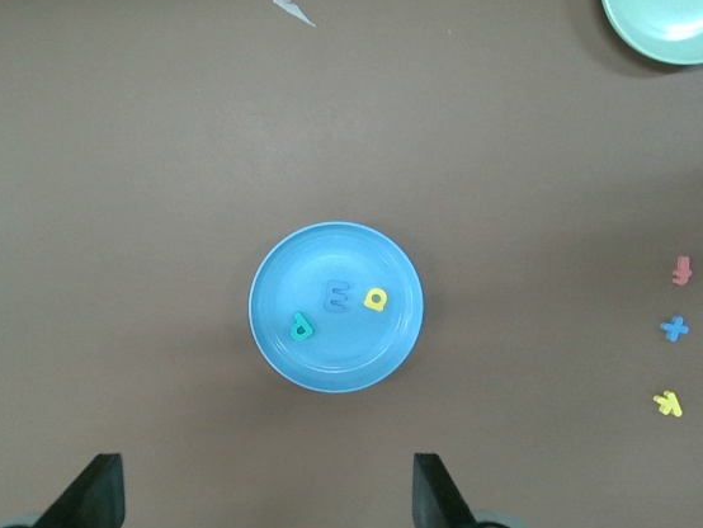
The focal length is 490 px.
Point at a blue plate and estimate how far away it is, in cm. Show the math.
Position in the image: (335, 297)
Endpoints: (249, 307), (423, 307)
Span in pixels = 423 − 249 = 174 px
Actual span ≈ 19.6 cm
Depth = focal length × actual span ÷ span in pixels = 490 × 19.6 ÷ 174 = 55.2 cm
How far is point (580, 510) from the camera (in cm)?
61.3
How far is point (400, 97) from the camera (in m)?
0.55
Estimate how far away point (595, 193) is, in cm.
56.1
